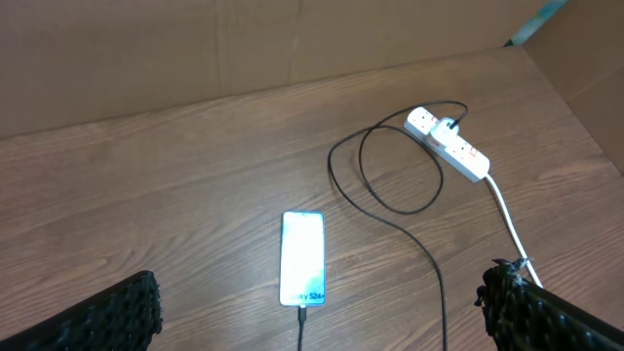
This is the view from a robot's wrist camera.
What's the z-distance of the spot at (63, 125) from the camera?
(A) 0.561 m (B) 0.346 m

(A)

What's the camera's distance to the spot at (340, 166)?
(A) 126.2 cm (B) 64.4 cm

(B)

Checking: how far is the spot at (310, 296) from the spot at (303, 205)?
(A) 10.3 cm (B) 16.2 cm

(B)

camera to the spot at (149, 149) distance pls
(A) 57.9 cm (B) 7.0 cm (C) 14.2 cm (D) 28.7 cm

(A)

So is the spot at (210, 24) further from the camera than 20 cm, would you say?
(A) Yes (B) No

(A)

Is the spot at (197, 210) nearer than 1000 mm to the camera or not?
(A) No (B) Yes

(B)

